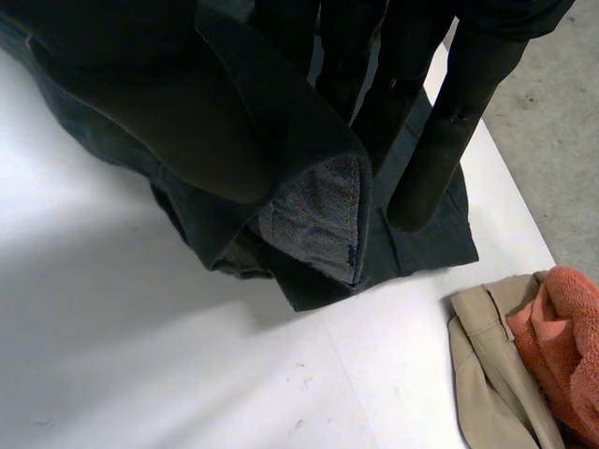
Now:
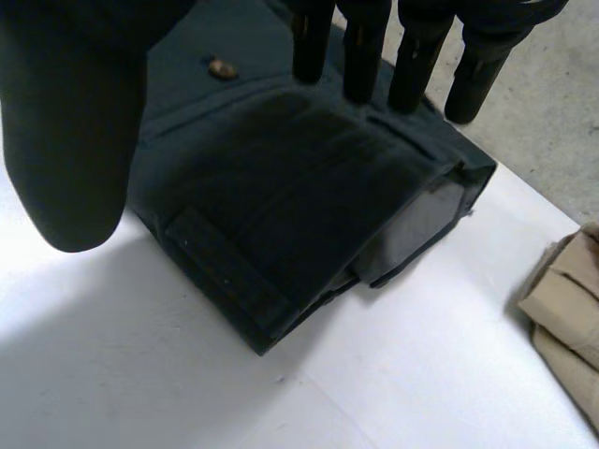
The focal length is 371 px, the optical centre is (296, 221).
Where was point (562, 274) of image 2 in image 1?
[486, 290]
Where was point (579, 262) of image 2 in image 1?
[511, 291]
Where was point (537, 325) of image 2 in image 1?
[456, 315]
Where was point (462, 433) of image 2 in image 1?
[372, 340]
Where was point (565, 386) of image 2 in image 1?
[452, 354]
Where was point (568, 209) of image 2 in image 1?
[559, 258]
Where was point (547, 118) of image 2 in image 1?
[578, 178]
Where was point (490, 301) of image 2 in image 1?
[435, 289]
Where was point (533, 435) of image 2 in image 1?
[413, 363]
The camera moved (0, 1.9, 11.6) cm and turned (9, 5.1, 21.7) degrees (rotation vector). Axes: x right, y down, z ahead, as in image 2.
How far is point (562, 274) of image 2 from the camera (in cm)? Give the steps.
In image 1: (486, 290)
Lens distortion: small
With the camera's turn undone = (486, 290) rotated by (-9, -5.1, -21.7) degrees = (473, 277)
Disparity in x = 473 - 562 = -89 px
Pixels from centre = 473 - 296 = 177 px
Depth = (focal length * move right - pixels from centre * move ahead) / disparity = (371 * 0 - 177 * 11.6) / (-89) = (0 - 2053.2) / (-89) = -2053.2 / (-89) = 23.1 cm
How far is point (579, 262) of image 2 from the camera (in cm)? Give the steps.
In image 1: (511, 291)
Lens distortion: small
With the camera's turn undone = (511, 291) rotated by (-9, -5.1, -21.7) degrees = (495, 269)
Disparity in x = 495 - 579 = -84 px
Pixels from centre = 495 - 296 = 199 px
Depth = (focal length * move right - pixels from centre * move ahead) / disparity = (371 * 0 - 199 * 11.6) / (-84) = (0 - 2308.4) / (-84) = -2308.4 / (-84) = 27.5 cm
